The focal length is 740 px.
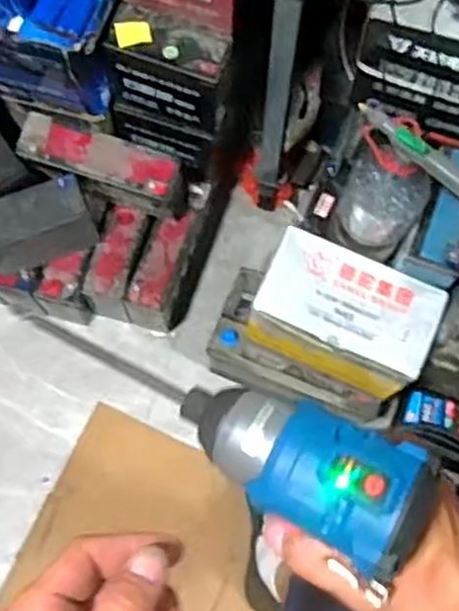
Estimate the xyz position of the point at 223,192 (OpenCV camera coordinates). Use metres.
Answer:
(-0.013, -0.236, 1.514)

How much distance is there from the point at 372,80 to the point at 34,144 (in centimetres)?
56.2

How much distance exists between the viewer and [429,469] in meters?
0.32

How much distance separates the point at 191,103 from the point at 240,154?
0.38m

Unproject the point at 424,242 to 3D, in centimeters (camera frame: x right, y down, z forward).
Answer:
(26.4, -8.7, 99.1)

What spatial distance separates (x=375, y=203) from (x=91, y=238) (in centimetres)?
53.0

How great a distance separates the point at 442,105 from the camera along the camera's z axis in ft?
3.11

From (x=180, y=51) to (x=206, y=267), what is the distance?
0.52 metres

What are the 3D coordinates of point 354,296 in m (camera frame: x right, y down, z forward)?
(0.176, -0.015, 1.035)

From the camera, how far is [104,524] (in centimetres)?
138.6

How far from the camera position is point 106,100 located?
1.17m

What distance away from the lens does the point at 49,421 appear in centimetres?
136.9

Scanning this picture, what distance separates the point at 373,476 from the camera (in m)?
0.32

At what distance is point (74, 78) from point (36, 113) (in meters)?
0.17

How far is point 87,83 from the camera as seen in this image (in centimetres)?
110.0

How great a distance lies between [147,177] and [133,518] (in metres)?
0.65

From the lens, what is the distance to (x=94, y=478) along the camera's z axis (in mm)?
1392

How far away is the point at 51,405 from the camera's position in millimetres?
1375
